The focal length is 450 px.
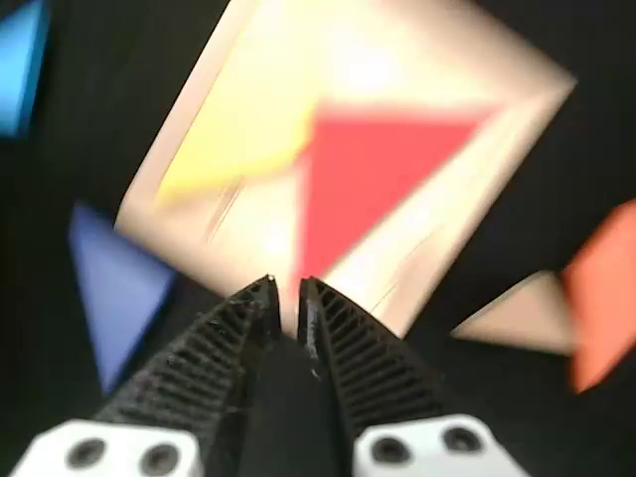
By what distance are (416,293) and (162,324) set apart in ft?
0.34

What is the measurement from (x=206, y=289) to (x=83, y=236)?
0.05 meters

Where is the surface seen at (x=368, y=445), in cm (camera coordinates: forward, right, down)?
(7.4, 0.9, 3.5)

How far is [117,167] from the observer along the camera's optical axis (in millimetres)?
178

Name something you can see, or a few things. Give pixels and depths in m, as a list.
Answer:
- tan triangle [522, 314]: 0.177 m

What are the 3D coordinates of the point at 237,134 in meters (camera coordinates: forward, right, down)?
(0.176, -0.029, -0.038)

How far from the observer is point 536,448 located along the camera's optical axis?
18.3 cm

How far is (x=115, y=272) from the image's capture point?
179 mm

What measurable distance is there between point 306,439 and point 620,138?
0.17 metres

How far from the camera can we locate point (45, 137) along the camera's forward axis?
0.18m

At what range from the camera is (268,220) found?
179 millimetres

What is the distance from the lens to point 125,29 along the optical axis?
0.17m

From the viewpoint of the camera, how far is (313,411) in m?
0.18

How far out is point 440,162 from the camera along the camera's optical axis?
0.18 m

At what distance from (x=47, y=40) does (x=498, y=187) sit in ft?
0.60
